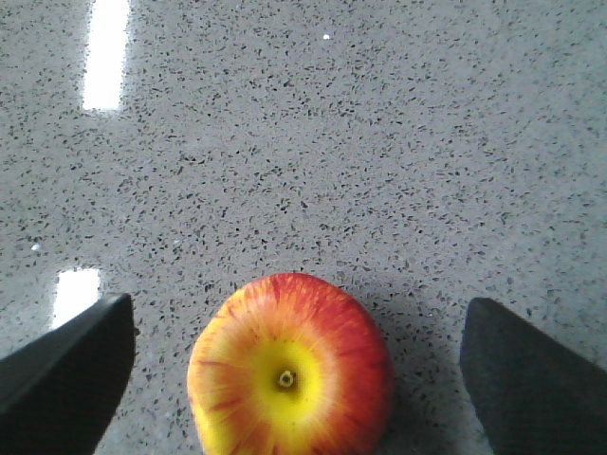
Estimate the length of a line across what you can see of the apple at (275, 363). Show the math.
Physical size ≈ 6.5 cm
Edge pixels: (189, 363), (391, 363)
Size in pixels = 391 − 189 = 202 px
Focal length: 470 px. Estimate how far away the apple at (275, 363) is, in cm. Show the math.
Distance from the camera = focal length × physical size ÷ size in pixels = 470 × 6.5 ÷ 202 = 15.1 cm
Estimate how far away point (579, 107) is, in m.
0.244
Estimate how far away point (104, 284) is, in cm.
22.8
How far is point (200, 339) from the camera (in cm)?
15.7
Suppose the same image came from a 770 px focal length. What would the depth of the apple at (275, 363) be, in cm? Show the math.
Distance from the camera = focal length × physical size ÷ size in pixels = 770 × 6.5 ÷ 202 = 24.8 cm
